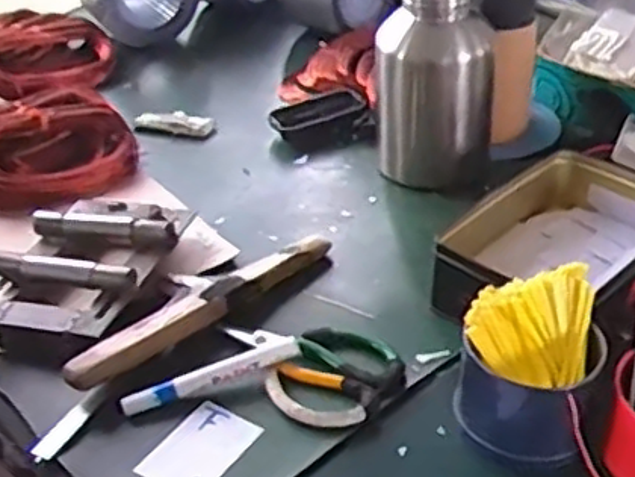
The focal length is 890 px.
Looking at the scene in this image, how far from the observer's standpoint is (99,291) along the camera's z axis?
2.512 ft

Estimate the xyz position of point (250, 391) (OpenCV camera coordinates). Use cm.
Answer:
(-5.3, 12.1, 70.7)

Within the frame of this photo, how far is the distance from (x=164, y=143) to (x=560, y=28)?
48.6 centimetres

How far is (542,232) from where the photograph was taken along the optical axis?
2.786 feet

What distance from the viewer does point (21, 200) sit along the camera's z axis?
953 millimetres

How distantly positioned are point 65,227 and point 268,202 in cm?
23.7

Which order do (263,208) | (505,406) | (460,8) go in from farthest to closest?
(263,208) → (460,8) → (505,406)

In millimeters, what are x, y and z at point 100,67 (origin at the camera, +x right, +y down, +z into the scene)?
(-297, -234, 1214)

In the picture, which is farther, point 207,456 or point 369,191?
point 369,191

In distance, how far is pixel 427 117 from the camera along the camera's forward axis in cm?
91.3

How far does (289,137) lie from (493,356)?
468 millimetres

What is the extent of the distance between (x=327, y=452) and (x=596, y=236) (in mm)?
345

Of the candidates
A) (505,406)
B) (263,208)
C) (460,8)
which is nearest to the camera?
(505,406)

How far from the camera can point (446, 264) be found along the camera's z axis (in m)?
0.76

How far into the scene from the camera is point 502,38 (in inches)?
36.16

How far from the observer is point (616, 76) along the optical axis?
3.226 feet

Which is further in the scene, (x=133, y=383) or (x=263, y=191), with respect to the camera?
(x=263, y=191)

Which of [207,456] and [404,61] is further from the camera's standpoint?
[404,61]

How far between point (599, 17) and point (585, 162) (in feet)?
0.85

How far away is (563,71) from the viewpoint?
1.03 metres

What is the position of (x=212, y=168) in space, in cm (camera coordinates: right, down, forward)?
(-12.0, -8.0, 101.8)

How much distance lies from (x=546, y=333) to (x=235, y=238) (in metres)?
0.36

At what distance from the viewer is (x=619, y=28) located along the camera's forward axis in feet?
3.46
